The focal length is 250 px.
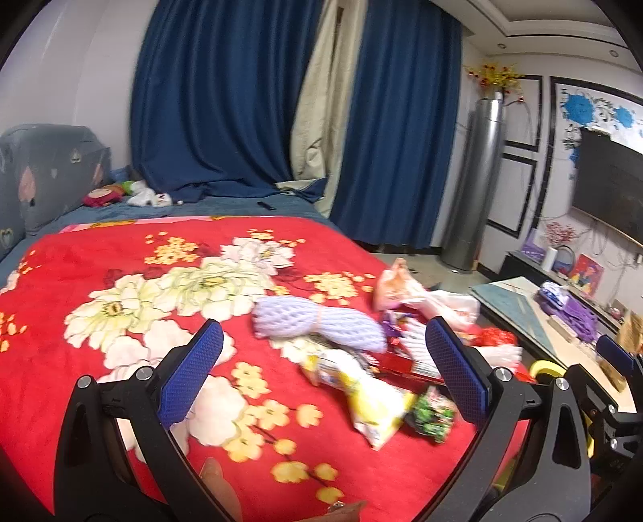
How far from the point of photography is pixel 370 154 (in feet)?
5.995

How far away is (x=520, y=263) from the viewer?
1.499m

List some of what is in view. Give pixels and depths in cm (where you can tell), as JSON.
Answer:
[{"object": "red flowered blanket", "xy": [121, 257], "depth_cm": 34.1}, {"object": "yellow snack bag", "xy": [370, 398], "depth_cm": 17.8}, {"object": "white foam net", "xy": [318, 325]}]

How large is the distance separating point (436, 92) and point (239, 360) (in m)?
2.479

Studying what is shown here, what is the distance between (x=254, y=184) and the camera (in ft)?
5.240

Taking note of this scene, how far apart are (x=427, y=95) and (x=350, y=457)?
2.399m

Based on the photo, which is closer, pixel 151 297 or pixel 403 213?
pixel 151 297

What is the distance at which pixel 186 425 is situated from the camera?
0.461 ft

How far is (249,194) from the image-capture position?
4.737 ft

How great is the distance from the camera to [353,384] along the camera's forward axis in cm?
18.7

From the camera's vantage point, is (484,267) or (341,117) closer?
(341,117)

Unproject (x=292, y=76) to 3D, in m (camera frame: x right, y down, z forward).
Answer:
(-0.198, -1.221, 1.352)

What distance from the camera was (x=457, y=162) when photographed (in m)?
2.138

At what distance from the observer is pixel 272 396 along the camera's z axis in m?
0.193

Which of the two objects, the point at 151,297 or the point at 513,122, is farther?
the point at 513,122

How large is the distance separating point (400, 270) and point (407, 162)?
74.43 inches

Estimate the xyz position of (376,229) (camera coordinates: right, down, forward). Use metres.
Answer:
(0.481, -0.230, 2.133)

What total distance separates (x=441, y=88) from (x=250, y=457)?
8.538 feet
